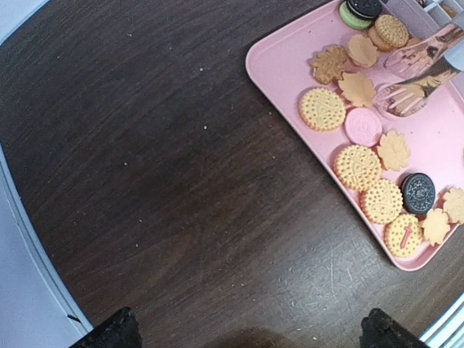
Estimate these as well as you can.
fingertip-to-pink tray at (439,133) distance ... 319 millimetres
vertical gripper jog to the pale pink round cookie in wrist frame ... up by 35 millimetres
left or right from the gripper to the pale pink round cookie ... right
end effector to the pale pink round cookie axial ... 209 millimetres
